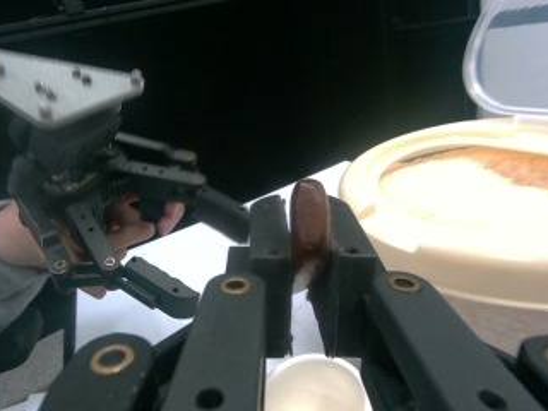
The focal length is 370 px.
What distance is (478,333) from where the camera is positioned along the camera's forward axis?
7.24 inches

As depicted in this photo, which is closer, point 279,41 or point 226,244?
point 226,244

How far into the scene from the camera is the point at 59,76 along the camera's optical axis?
0.188m

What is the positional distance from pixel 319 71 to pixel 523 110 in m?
1.185

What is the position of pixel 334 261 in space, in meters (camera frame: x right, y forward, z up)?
(0.013, 0.080, -0.012)

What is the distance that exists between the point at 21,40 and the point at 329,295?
112.5 cm

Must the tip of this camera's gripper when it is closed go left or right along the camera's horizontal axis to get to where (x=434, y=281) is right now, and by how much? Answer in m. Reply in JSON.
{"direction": "right", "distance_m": 0.067}

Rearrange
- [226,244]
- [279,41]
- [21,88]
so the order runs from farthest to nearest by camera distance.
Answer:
1. [279,41]
2. [226,244]
3. [21,88]

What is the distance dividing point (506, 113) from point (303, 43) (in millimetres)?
1145

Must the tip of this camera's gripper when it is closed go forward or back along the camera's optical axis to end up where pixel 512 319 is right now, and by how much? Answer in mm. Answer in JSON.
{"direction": "forward", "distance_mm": 59}

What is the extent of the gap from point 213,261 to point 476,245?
0.363m

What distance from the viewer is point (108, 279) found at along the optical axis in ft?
0.611

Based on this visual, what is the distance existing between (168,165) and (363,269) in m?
0.190

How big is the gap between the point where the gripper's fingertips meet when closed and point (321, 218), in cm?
2.8

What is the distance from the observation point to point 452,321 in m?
0.062

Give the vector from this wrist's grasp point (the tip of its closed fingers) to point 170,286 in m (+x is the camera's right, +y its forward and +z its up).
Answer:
(-0.056, 0.068, -0.033)

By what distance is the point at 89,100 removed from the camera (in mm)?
189

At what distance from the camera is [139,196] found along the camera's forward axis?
9.43 inches

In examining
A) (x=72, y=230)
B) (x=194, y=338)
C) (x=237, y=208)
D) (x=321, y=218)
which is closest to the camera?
(x=194, y=338)

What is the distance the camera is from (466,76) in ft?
0.995

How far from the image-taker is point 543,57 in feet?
0.862

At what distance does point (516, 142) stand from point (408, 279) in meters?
0.245

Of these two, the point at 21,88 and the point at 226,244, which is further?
the point at 226,244

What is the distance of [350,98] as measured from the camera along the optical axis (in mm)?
1480

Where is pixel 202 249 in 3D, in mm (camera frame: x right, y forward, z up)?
(-99, 513, -61)

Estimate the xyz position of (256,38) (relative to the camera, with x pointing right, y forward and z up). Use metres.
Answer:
(-0.060, 1.214, 0.547)
